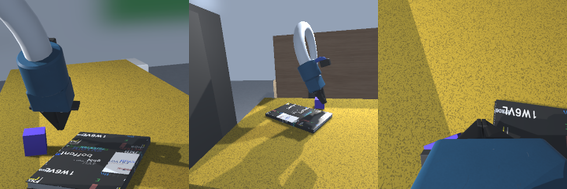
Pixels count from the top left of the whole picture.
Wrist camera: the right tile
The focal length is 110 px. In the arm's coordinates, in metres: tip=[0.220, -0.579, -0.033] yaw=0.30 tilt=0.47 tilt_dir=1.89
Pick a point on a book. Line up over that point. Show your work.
Book: at (554, 130)
Spot straight below the gripper: (479, 126)
Error right in the picture ≈ 0.102 m
Error up in the picture ≈ -0.006 m
Picture right, in the arm's axes = (cos(yaw), sin(yaw)) = (cos(0.30), sin(0.30)) = (0.955, 0.296)
Picture up, in the arm's axes = (-sin(yaw), cos(yaw)) = (-0.296, 0.955)
Move = error right * picture right + error up * picture up = 0.102 * (0.955, 0.296) + (-0.006) * (-0.296, 0.955) = (0.099, 0.024) m
Target = tip + move = (0.220, -0.579) + (0.099, 0.024) = (0.319, -0.555) m
Length of the move = sqrt(0.099^2 + 0.024^2) = 0.102 m
Lined up to begin with (within 0.02 m)? 0.102 >= 0.02, so no
